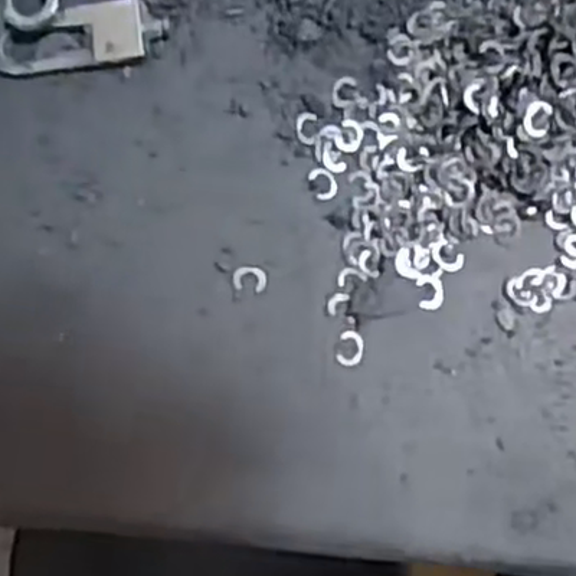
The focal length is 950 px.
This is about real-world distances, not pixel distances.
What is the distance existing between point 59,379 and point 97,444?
0.02 metres

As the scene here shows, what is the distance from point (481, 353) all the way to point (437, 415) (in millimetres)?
17

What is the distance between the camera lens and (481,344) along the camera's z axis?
0.714ft

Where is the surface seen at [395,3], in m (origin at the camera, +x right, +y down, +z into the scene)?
(0.026, -0.070, 0.227)

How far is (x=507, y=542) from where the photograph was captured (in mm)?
213

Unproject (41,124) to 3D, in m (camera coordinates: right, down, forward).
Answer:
(-0.062, -0.041, 0.239)

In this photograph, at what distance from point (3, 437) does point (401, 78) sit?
0.13 metres

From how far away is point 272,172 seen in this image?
22.7 cm

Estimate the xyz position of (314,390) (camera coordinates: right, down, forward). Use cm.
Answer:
(0.6, 2.4, 22.3)

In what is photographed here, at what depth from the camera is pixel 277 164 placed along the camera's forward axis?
0.23 metres

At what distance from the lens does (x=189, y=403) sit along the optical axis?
230 mm

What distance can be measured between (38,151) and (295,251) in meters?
0.07

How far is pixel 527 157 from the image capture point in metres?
0.21

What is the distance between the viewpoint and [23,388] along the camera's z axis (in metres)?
0.23

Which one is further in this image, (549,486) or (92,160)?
(92,160)

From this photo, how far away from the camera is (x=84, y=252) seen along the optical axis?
23.1 centimetres

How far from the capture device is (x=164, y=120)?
0.764ft

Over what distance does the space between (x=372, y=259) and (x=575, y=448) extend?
62 mm

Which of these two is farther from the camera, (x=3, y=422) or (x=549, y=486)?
(x=3, y=422)
